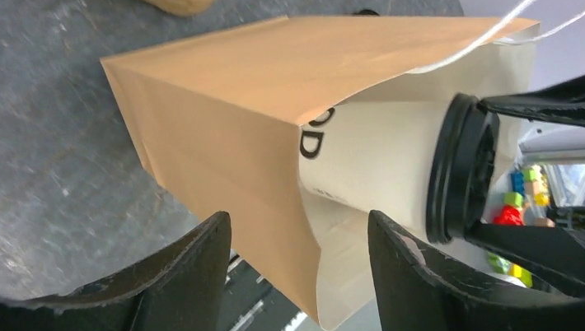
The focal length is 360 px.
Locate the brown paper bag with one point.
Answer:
(220, 95)

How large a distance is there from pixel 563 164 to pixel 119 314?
3.081 feet

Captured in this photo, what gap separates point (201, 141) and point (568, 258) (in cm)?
21.2

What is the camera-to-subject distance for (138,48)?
1.212 ft

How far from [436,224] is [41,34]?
1.196 feet

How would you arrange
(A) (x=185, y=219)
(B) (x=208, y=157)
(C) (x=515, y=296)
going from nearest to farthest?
(C) (x=515, y=296)
(B) (x=208, y=157)
(A) (x=185, y=219)

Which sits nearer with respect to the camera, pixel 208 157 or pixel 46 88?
pixel 208 157

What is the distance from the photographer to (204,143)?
19.7 cm

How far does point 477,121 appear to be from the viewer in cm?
18.3

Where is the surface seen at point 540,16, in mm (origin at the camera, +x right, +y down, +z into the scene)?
(461, -277, 647)

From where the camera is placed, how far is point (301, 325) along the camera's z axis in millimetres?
464

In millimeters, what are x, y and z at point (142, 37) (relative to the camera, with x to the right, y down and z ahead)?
(-155, -132, 371)

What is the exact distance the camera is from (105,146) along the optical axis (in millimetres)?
351

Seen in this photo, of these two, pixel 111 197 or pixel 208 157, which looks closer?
pixel 208 157

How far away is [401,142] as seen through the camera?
0.19 metres

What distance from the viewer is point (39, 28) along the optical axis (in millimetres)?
325

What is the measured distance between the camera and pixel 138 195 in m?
0.37

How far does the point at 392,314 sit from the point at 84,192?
327 millimetres
